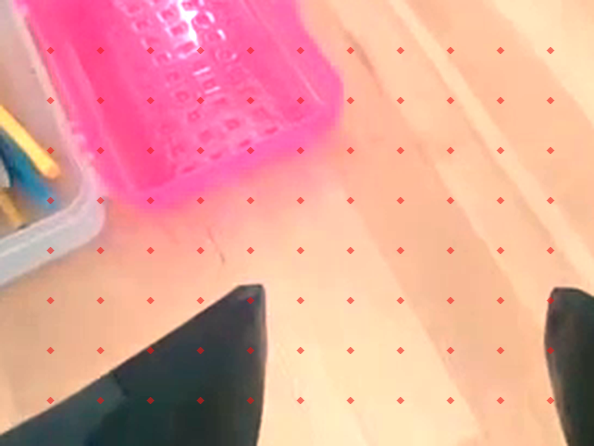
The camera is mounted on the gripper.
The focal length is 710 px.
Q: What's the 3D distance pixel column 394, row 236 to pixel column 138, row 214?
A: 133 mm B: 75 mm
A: A: 133 mm
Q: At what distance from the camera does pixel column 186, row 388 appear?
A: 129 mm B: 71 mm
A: B: 71 mm
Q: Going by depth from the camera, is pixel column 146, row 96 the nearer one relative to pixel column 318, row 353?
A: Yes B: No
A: B: No
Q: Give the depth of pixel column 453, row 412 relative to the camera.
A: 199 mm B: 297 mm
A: B: 297 mm
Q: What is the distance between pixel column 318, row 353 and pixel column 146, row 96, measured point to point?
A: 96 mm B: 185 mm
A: B: 185 mm
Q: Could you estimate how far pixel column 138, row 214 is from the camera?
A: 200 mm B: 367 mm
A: B: 367 mm
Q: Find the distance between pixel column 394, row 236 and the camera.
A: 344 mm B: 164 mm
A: A: 344 mm
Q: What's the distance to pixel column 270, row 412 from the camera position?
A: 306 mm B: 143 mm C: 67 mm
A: A: 306 mm
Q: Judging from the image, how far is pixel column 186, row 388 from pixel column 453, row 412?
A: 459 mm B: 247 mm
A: B: 247 mm
